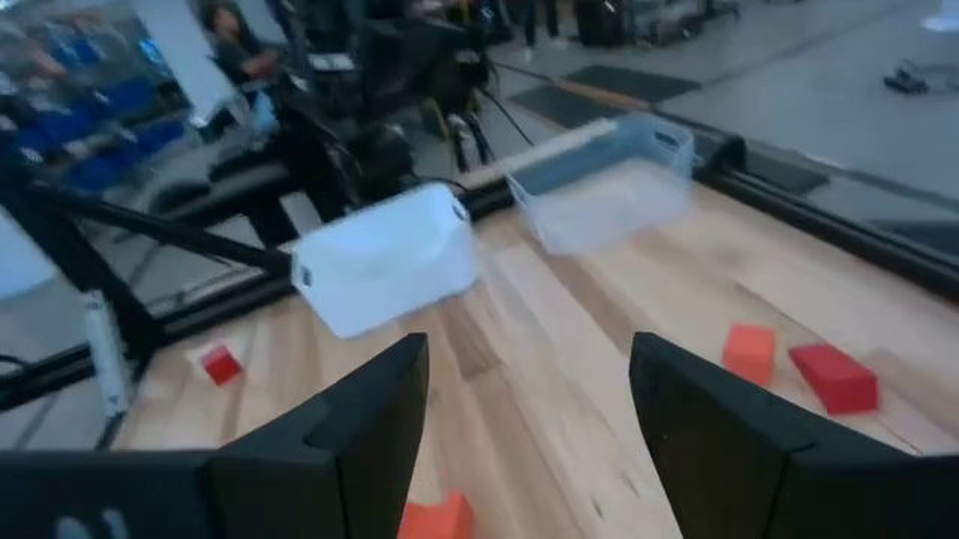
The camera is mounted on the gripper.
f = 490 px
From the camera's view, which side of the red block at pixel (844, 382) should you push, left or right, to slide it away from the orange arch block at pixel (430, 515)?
left

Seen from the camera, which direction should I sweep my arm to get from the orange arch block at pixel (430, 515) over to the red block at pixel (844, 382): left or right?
right

